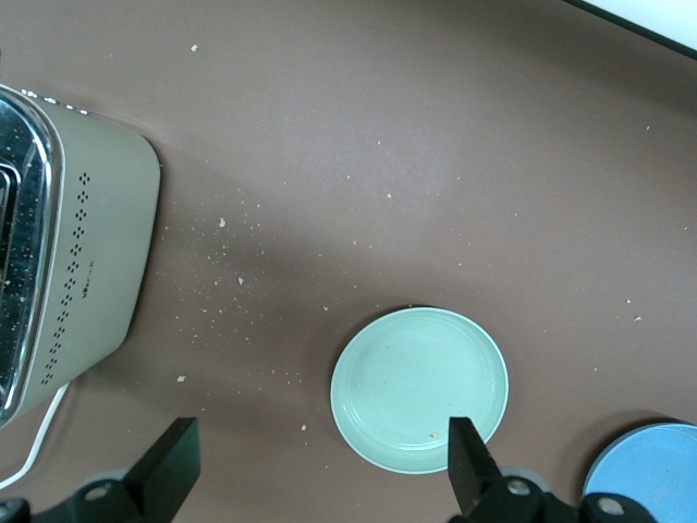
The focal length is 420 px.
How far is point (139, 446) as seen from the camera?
1.617 ft

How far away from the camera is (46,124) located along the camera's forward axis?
0.876 feet

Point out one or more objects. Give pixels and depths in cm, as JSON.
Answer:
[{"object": "toaster", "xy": [77, 272], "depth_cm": 31.9}]

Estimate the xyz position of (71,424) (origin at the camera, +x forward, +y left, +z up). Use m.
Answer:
(0.485, 0.326, -0.183)

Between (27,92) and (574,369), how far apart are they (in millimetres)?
666

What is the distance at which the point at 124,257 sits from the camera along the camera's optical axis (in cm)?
39.1

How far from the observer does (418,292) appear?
0.474 m

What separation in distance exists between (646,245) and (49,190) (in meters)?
0.566

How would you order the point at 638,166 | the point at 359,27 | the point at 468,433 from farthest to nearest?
the point at 638,166 > the point at 359,27 > the point at 468,433

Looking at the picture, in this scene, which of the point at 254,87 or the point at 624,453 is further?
the point at 624,453

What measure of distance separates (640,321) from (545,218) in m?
0.172

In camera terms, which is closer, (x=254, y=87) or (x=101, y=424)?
(x=254, y=87)

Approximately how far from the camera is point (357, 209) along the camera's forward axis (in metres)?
0.457

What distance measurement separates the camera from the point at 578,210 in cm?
46.5

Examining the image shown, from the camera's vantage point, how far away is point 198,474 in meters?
0.147

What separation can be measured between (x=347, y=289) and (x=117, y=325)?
23.7cm

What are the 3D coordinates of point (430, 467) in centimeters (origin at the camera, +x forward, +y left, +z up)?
(49.6, -9.3, -23.8)

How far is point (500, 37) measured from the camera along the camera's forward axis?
433mm
